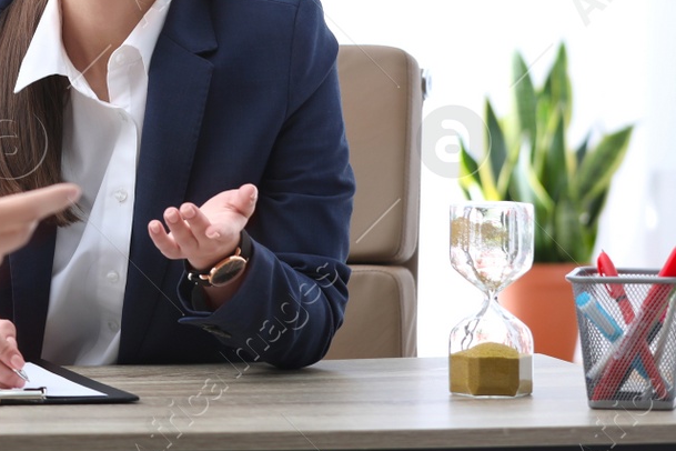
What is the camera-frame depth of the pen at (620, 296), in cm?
525.4
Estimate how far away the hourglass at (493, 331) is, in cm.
528.7
